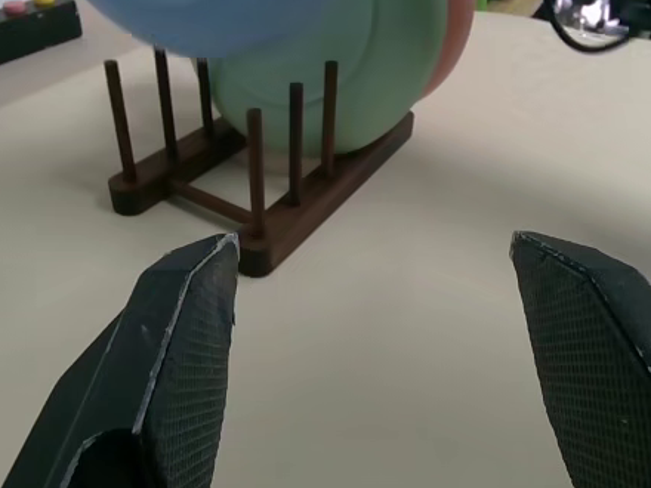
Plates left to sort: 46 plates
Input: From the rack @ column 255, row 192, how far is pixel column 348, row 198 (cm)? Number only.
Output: 7.8
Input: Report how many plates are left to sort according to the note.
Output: There are 46 plates left to sort.
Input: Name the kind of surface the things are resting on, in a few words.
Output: A plain, off-white tabletop.
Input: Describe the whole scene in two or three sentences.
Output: A dark wooden rack with upright pegs stands on a pale surface, holding round pieces in green and pink, with a blue one at the top of the view. Two dark gripper fingers with textured inner faces reach in from the bottom corners, with nothing between their tips. Part of a shiny object with a black curved edge shows at the top right.
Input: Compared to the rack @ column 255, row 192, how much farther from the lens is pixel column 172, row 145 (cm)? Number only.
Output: 6.6
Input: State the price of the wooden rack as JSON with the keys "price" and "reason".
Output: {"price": null, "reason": "The photo doesn't show what the rack costs, so I can't tell."}
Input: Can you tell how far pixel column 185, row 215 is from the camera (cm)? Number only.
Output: 34.7
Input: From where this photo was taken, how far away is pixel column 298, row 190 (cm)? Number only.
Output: 33.9
